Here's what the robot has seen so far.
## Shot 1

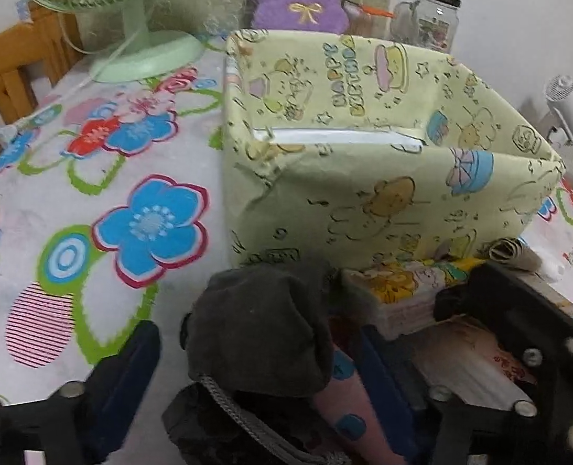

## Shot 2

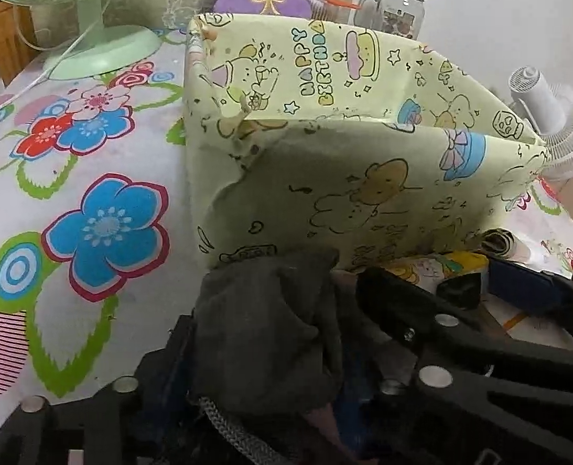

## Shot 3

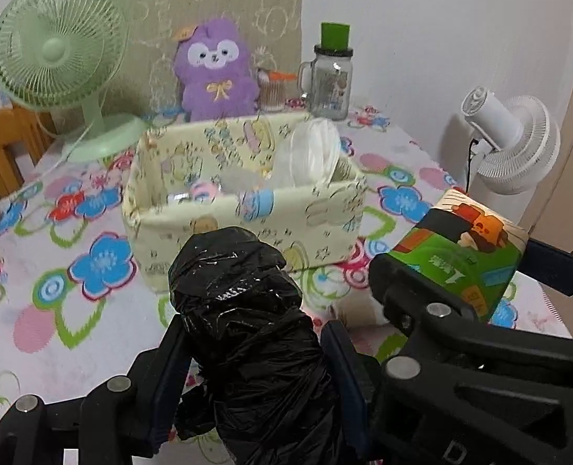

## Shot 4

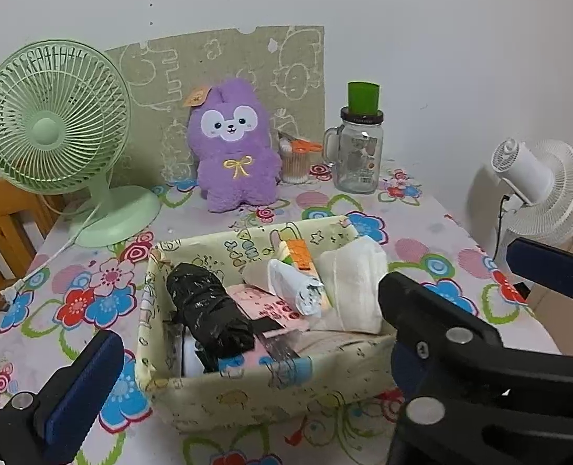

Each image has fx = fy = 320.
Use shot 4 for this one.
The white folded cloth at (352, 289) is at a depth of 9 inches.
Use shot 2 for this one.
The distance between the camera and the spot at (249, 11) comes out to 14 inches.
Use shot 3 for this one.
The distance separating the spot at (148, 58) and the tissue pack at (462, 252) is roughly 26 inches.
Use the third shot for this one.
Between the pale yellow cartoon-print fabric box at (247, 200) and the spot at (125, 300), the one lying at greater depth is the spot at (125, 300).
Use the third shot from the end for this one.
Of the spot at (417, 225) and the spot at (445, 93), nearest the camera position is the spot at (417, 225).
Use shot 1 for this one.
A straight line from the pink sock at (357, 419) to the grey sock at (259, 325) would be 3 inches long.
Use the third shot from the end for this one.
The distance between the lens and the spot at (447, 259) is 5 inches.
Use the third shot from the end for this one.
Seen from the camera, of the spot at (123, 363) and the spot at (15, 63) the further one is the spot at (15, 63).
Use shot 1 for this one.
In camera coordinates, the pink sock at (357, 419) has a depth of 5 inches.
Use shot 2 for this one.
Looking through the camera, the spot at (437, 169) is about 4 inches away.
